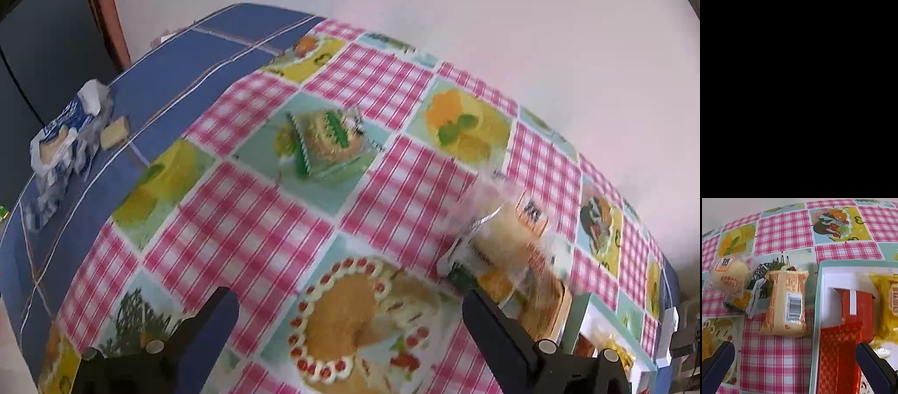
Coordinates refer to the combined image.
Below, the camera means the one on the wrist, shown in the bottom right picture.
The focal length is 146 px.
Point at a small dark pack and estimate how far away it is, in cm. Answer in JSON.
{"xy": [741, 302], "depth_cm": 21.2}
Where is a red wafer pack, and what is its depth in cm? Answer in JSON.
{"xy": [837, 372], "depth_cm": 13.9}
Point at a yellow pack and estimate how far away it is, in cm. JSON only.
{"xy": [897, 308], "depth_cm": 13.3}
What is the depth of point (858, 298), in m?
0.171
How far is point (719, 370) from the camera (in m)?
0.075
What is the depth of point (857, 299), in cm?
17.1
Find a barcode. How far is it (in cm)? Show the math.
Position in the image: (790, 305)
Edge pixels: (793, 323), (795, 293)
Apparent span = √((795 - 793)² + (323 - 293)²) = 30 px
Physical span ≈ 3.8 cm
Distance = focal length × physical span / apparent span = 146 × 3.8 / 30 = 18.5 cm
